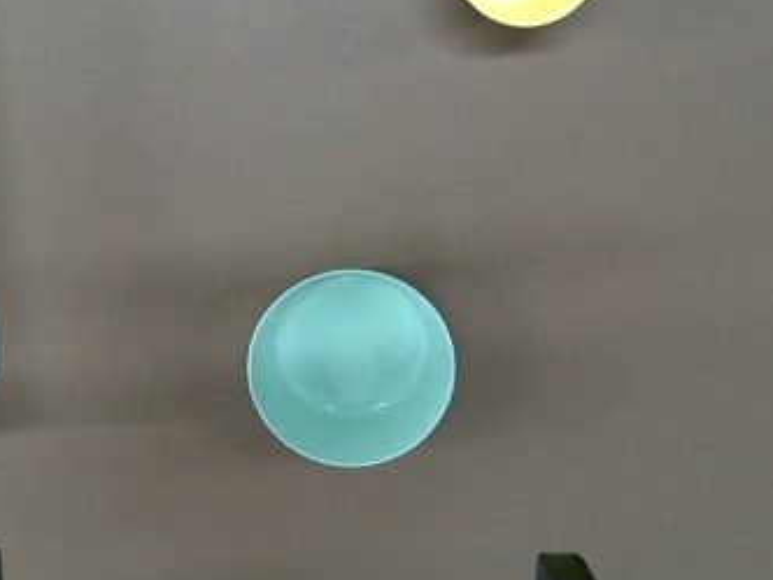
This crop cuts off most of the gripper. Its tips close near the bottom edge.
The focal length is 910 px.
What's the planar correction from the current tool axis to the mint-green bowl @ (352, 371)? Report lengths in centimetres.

right: 2.3; down: 6.7

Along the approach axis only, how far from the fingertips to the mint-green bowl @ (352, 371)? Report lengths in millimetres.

407

